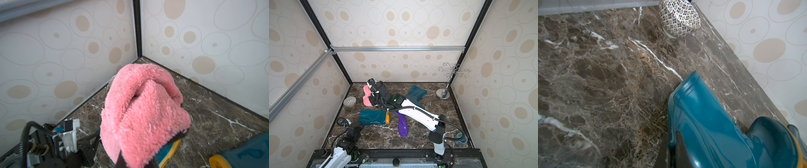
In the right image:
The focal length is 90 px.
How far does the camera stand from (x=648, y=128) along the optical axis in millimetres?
147

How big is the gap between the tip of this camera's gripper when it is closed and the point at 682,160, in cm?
3.5

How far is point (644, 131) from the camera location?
0.143 meters

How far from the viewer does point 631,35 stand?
19.8 cm

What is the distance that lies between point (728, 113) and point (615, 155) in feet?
0.894

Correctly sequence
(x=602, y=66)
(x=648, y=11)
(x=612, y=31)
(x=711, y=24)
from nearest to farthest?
(x=602, y=66) < (x=612, y=31) < (x=648, y=11) < (x=711, y=24)

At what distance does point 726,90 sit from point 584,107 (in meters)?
0.341

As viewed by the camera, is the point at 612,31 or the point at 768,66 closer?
the point at 612,31

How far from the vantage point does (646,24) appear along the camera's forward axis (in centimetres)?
23.3

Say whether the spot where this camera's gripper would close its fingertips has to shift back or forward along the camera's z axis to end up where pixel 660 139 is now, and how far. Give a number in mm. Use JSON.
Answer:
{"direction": "forward", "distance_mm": 54}

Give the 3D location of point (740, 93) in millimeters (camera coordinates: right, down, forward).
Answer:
(251, 33, 342)

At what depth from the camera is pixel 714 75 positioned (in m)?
0.299

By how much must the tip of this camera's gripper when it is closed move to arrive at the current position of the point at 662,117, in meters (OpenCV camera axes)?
(-0.016, 0.005, 0.069)

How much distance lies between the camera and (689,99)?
0.545 ft

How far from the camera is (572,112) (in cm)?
11.2

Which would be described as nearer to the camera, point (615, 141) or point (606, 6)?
point (615, 141)

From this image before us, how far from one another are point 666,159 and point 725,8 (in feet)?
1.935

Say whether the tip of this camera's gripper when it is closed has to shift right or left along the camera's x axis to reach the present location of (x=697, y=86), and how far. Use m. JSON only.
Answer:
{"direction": "right", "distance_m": 0.046}

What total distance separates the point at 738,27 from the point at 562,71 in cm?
60.9

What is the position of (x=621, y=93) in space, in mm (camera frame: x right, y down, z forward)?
(-78, 15, 146)

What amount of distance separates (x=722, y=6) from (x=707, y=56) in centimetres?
30.1

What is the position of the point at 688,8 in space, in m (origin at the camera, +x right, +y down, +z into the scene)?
(0.048, -0.196, 0.262)

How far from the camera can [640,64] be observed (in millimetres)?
182

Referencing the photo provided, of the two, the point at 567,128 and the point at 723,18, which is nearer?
the point at 567,128

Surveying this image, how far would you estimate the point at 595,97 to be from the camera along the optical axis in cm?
12.9

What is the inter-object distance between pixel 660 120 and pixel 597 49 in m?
0.151

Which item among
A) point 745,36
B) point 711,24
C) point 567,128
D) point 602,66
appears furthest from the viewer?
point 711,24
